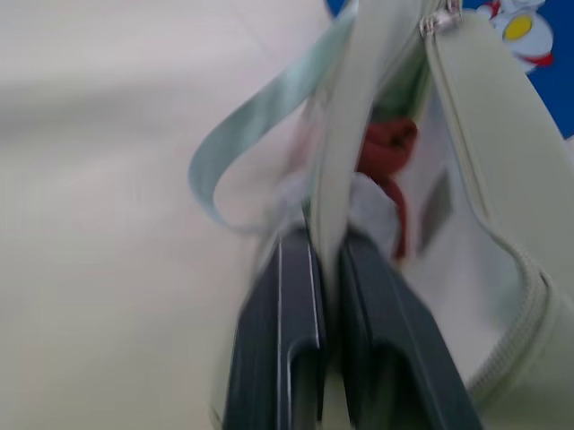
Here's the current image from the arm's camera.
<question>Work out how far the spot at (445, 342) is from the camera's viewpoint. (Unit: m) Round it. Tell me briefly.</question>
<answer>Roughly 0.06 m from the viewpoint.</answer>
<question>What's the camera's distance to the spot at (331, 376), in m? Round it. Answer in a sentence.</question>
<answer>That's 0.07 m.</answer>
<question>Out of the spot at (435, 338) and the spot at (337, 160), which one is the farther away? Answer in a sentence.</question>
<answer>The spot at (337, 160) is deeper.</answer>
